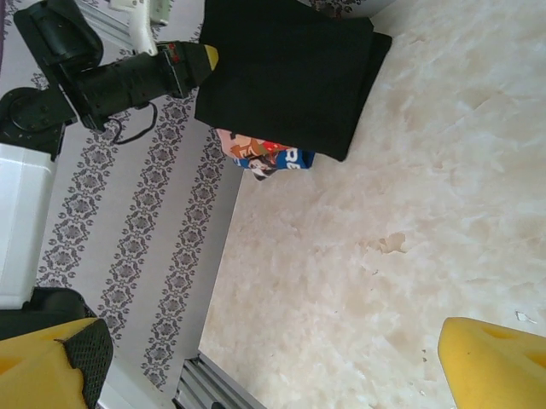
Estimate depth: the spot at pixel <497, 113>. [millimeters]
About 360 millimeters.
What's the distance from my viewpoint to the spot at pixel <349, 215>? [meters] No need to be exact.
About 0.51 meters.
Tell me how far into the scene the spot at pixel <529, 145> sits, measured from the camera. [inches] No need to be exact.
About 13 inches.
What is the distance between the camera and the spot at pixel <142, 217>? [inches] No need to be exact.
About 32 inches.
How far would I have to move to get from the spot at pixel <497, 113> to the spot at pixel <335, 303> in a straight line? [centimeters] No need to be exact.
About 31 centimeters.
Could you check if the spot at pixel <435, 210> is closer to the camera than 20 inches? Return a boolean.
True
